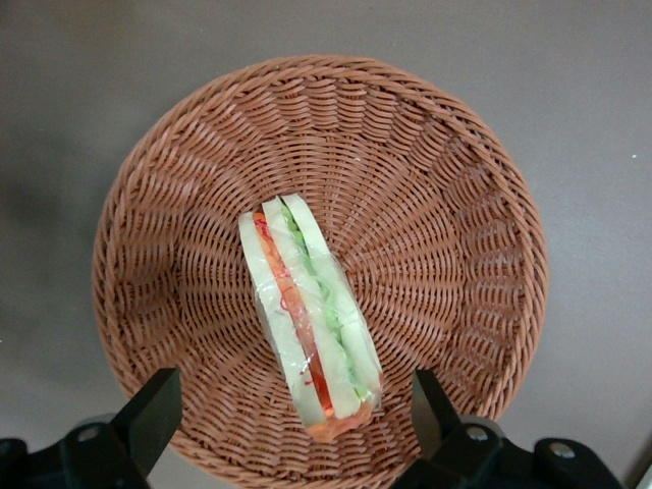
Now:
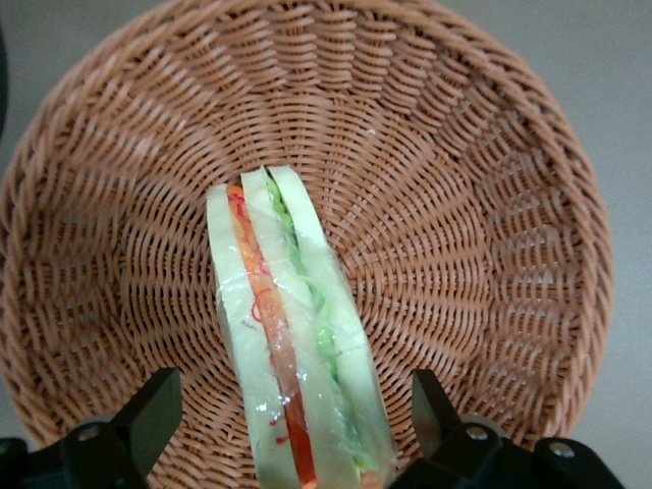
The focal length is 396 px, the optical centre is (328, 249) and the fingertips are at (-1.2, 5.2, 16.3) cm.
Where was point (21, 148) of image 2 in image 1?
[108, 203]
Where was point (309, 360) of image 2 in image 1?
[321, 332]
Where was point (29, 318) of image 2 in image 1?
[123, 323]
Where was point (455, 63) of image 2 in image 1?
[412, 107]
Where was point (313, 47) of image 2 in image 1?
[306, 103]
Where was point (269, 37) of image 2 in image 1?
[273, 101]
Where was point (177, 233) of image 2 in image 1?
[218, 251]
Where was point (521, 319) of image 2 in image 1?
[486, 292]
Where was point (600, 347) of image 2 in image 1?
[541, 308]
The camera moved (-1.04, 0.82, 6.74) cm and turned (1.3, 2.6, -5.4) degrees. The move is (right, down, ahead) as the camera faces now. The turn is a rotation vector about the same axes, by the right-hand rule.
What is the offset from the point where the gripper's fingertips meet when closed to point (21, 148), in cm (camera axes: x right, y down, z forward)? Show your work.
Match in image 1: (108, 203)
Lens distortion: small
Without the rotation = (108, 203) rotated by (-1.3, -2.6, 5.4) degrees = (90, 189)
Disparity in x = 90 − 21 = 69 px
Pixels from centre = 90 − 328 = -238 px
Depth = (focal length × move right − pixels from centre × move ahead) ÷ disparity = (396 × (-1.04) − (-238) × 6.74) ÷ 69 = (-411.84 − (-1604.12)) ÷ 69 = 1192.28 ÷ 69 = 17.3 cm
Right of the camera = (x − centre x) × depth ÷ focal length = (21 − 328) × 17.3 ÷ 396 = -13.4 cm
Down from the camera = (y − centre y) × depth ÷ focal length = (148 − 249) × 17.3 ÷ 396 = -4.4 cm
From the fingertips = (right, down, depth) − fingertips = (-13.4, -4.4, 17.3) − (-1.2, 5.2, 16.3) = (-12.2, -9.6, 1.0) cm
Is that point where the fingertips would close? no
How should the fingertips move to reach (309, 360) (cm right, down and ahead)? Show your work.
Match in image 1: (321, 332)
Lens distortion: small
Without the rotation = (321, 332) rotated by (-1.3, -2.6, 5.4) degrees = (295, 340)
Disparity in y = 340 − 360 = -20 px
Pixels from centre = 340 − 249 = 91 px
Depth = (focal length × move down − pixels from centre × move ahead) ÷ disparity = (396 × 0.82 − 91 × 6.74) ÷ (-20) = (324.72 − 613.34) ÷ (-20) = -288.62 ÷ (-20) = 14.4 cm
Right of the camera = (x − centre x) × depth ÷ focal length = (309 − 328) × 14.4 ÷ 396 = -0.7 cm
Down from the camera = (y − centre y) × depth ÷ focal length = (360 − 249) × 14.4 ÷ 396 = 4.0 cm
From the fingertips = (right, down, depth) − fingertips = (-0.7, 4.0, 14.4) − (-1.2, 5.2, 16.3) = (0.5, -1.2, -1.9) cm
Is that point where the fingertips would close? maybe
